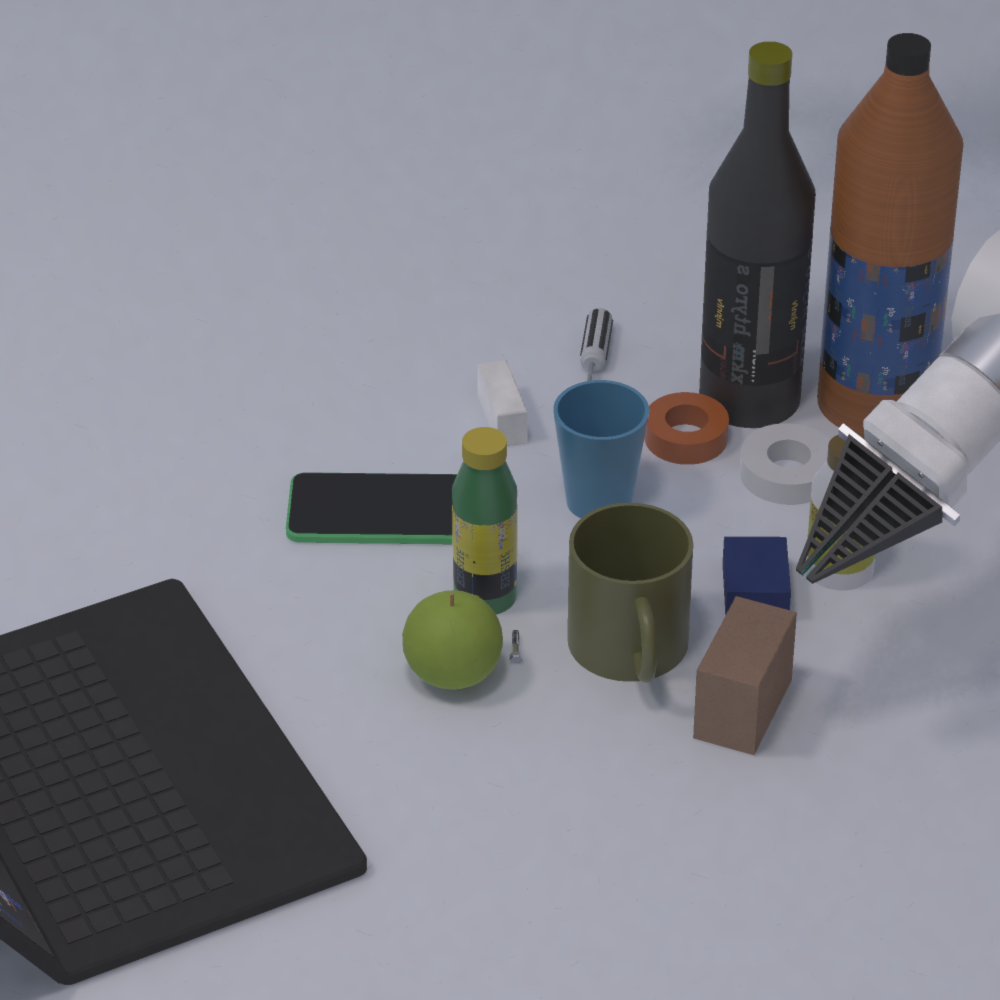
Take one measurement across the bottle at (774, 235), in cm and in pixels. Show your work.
Actual size ≈ 7.5 cm
Opposite edges: (707, 230), (812, 238)
Apparent size = √((812 - 707)² + (238 - 230)²) = 105 px
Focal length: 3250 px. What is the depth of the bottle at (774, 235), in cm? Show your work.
Depth = focal length · actual size / apparent size = 3250 · 7.5 / 105 = 232.1 cm
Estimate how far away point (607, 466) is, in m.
2.280
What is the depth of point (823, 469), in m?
2.226
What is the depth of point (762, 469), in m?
2.337
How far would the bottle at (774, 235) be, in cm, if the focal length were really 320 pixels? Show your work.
Depth = focal length · actual size / apparent size = 320 · 7.5 / 105 = 22.9 cm
